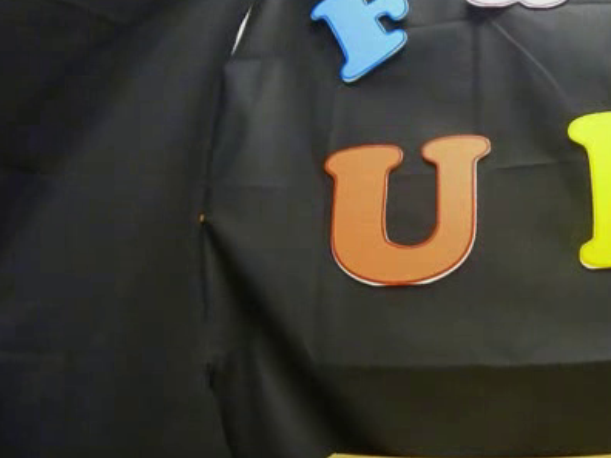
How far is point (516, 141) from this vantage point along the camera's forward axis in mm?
773

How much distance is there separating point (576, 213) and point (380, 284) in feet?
1.161

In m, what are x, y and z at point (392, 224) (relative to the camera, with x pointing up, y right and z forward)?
(0.009, 0.151, 0.846)

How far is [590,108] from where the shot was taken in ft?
2.343

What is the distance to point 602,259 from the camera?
65.4 centimetres

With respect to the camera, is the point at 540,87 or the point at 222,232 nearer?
the point at 540,87

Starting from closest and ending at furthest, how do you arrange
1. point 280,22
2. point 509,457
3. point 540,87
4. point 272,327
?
1. point 509,457
2. point 540,87
3. point 272,327
4. point 280,22

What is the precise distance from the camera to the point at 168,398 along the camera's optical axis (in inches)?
31.48

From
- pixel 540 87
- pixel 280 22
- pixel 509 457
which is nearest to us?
pixel 509 457

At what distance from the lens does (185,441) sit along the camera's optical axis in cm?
79.5

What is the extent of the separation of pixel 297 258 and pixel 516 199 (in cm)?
40.0

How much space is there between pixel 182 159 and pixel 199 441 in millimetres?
568

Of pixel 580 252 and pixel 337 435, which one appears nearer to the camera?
pixel 580 252

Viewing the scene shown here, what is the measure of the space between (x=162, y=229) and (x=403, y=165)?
1.486 ft

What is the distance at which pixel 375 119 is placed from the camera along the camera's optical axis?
2.999ft

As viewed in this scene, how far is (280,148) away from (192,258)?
28.3 cm

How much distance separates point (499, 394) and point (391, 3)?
893 millimetres

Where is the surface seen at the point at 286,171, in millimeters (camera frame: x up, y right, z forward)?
(121, -41, 943)

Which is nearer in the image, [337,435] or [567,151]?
[567,151]

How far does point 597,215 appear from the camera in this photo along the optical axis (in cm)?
67.3

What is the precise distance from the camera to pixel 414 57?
905mm

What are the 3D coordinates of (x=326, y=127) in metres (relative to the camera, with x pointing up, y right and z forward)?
(0.223, 0.031, 0.957)

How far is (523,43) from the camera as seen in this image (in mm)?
793
